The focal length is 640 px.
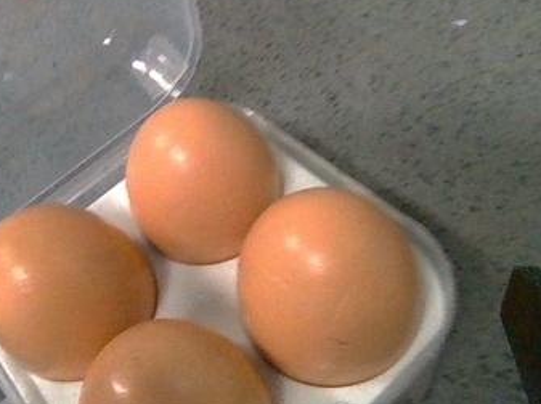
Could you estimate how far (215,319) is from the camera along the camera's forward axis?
0.529 feet

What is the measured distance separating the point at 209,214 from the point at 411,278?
0.161 feet

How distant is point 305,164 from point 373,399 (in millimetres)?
62

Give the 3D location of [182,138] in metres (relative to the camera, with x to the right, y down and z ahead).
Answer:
(-0.022, -0.016, 0.158)

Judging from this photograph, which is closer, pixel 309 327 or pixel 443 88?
pixel 309 327

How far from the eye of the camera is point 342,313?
0.439 ft

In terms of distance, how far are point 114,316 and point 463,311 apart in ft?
0.310

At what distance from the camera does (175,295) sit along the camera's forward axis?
16.7 cm

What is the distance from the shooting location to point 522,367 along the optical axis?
105 mm

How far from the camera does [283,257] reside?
136 millimetres

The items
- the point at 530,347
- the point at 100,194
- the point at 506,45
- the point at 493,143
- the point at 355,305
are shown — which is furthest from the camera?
the point at 506,45

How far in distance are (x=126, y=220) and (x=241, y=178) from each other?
40 mm

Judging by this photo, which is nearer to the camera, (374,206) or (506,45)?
(374,206)

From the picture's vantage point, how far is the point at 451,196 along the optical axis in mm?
207

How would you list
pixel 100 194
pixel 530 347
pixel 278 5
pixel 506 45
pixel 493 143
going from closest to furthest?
pixel 530 347, pixel 100 194, pixel 493 143, pixel 506 45, pixel 278 5

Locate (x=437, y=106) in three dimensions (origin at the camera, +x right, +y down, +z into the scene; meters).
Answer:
(0.057, -0.034, 0.230)

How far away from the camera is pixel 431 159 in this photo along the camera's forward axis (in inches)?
8.53

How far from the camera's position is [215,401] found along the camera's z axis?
12.4cm

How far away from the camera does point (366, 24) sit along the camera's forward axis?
263 mm

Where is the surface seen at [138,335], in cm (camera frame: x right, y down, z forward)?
(-2.7, 2.7, 13.1)

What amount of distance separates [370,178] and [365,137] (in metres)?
0.018

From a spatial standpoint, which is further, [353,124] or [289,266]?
[353,124]

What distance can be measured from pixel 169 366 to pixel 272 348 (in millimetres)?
27
